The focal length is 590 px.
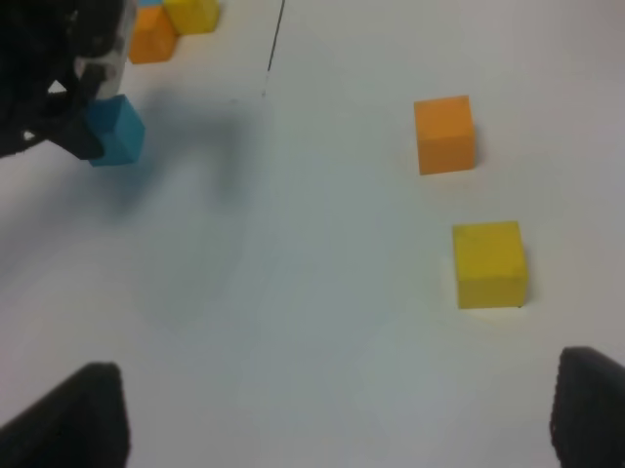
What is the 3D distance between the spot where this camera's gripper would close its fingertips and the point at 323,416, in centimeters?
25.2

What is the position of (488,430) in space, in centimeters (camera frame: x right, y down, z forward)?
(10.1, 10.9, 33.5)

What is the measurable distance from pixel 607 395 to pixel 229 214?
1.305 ft

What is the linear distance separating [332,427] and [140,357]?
14.6cm

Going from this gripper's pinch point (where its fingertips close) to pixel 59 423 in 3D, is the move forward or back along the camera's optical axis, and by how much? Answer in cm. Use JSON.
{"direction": "back", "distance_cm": 2.5}

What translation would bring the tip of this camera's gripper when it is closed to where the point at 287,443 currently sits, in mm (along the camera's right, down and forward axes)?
(-18, 92, 234)

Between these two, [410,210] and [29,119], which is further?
[410,210]

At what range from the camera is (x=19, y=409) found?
0.406 meters

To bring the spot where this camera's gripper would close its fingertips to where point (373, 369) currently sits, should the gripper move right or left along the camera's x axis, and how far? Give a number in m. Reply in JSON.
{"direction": "right", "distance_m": 0.035}

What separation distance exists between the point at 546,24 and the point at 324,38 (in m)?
0.205

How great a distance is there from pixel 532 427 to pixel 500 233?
0.377ft

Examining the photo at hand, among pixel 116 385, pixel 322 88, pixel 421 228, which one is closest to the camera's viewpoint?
pixel 116 385

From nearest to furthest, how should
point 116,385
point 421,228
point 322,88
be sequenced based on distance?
point 116,385
point 421,228
point 322,88

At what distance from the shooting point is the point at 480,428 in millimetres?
337

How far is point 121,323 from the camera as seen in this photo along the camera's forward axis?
0.432 metres

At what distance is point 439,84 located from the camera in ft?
1.691

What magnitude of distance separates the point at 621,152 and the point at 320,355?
0.867ft

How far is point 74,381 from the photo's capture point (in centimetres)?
10.7

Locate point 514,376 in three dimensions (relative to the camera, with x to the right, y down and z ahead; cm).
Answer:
(12.1, 8.2, 35.1)

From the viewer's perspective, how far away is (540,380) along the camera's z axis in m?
0.346

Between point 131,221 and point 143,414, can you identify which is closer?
point 143,414

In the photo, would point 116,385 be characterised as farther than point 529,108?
No

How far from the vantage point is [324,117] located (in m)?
0.520

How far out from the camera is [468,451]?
1.085ft

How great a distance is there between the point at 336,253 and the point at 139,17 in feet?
1.155

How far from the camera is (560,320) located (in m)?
0.366

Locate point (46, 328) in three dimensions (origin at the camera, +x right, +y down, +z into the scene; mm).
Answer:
(-197, 67, 443)
